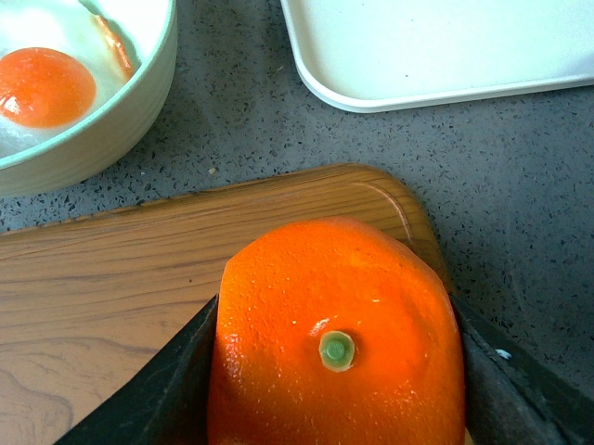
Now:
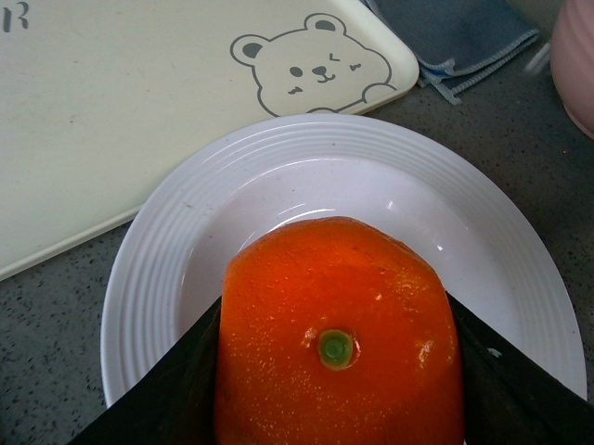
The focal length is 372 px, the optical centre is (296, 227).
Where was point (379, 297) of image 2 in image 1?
moved
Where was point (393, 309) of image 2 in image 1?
moved
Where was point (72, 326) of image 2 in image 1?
[509, 169]
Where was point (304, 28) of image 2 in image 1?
out of view
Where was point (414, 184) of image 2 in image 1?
out of view
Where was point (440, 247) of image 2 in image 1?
out of view
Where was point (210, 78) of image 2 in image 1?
out of view
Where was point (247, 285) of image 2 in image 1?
moved
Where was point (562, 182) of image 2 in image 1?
out of view
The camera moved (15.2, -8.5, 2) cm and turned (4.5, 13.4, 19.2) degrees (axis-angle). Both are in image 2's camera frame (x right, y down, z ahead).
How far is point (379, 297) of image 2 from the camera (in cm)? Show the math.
Match in image 1: it moved, so can't triangulate
Estimated depth ≈ 7.7 cm
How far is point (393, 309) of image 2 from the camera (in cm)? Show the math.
Match in image 1: it moved, so can't triangulate
Estimated depth ≈ 7.6 cm
